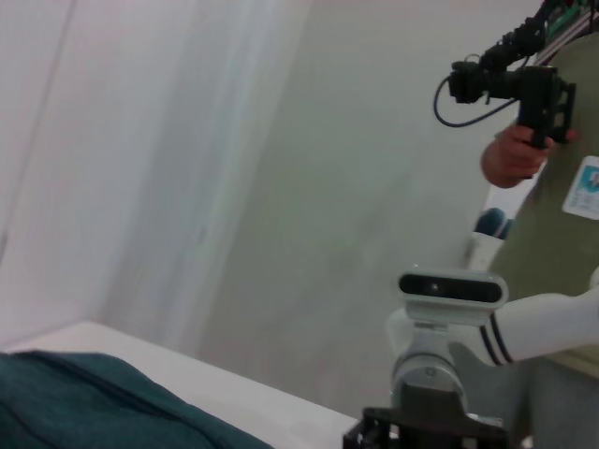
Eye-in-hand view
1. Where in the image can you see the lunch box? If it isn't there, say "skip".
skip
2. Give a pixel on a person, and its distance along the optical axis in meters. If it isn't there, say "skip".
(552, 187), 0.92 metres
3. What's the range from the camera to the spot at pixel (562, 267), in meters?
0.88
